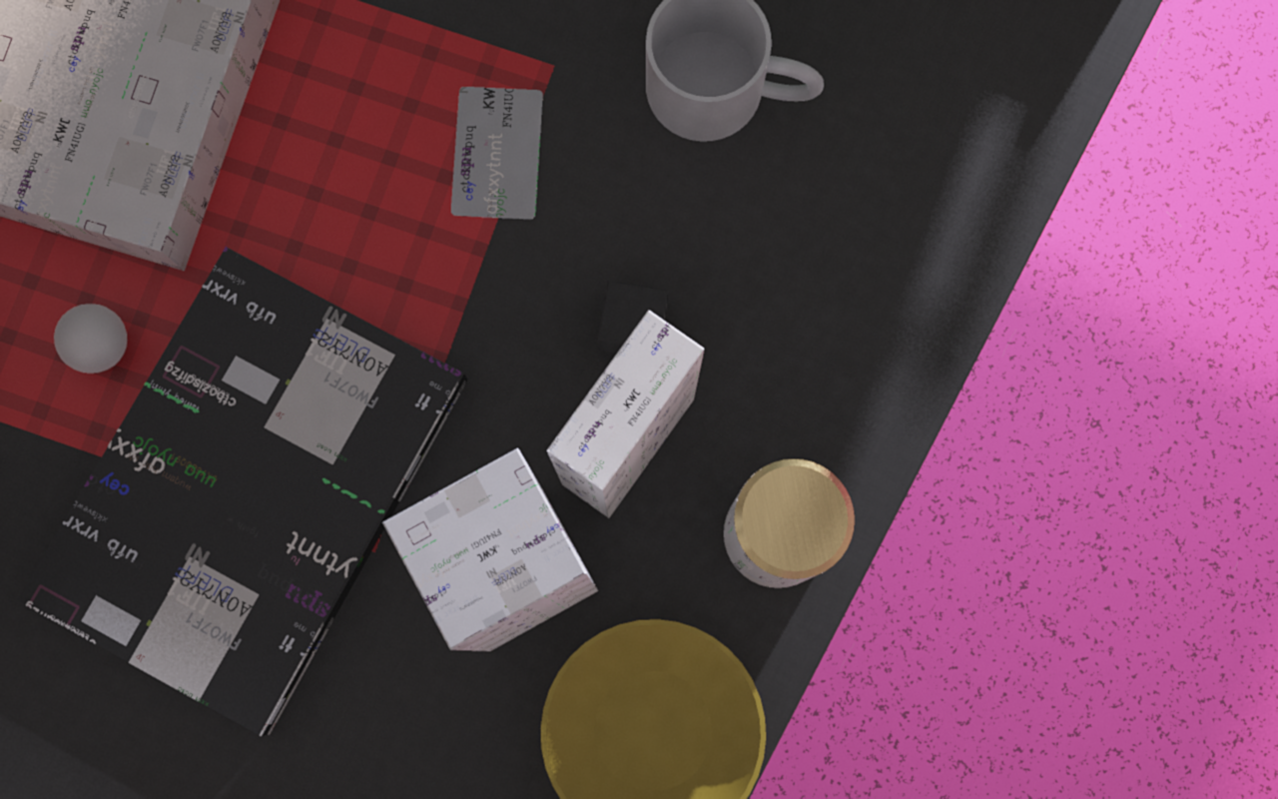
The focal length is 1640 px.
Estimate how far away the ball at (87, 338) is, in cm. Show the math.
Real size ≈ 4.2 cm
Edges: (54, 338), (126, 338)
Apparent size = 126 − 54 = 72 px
Depth = focal length × real size ÷ apparent size = 1640 × 4.2 ÷ 72 = 95.7 cm
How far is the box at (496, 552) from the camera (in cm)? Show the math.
Real size ≈ 7.6 cm
Edges: (421, 594), (559, 519)
Apparent size = √((559 − 421)² + (594 − 519)²) = 157 px
Depth = focal length × real size ÷ apparent size = 1640 × 7.6 ÷ 157 = 79.4 cm
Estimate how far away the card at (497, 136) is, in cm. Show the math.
Real size ≈ 8.5 cm
Edges: (492, 216), (500, 89)
Apparent size = √((500 − 492)² + (216 − 89)²) = 127 px
Depth = focal length × real size ÷ apparent size = 1640 × 8.5 ÷ 127 = 109.8 cm
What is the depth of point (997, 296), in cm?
104.0
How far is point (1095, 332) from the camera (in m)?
1.69
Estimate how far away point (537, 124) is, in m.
1.06
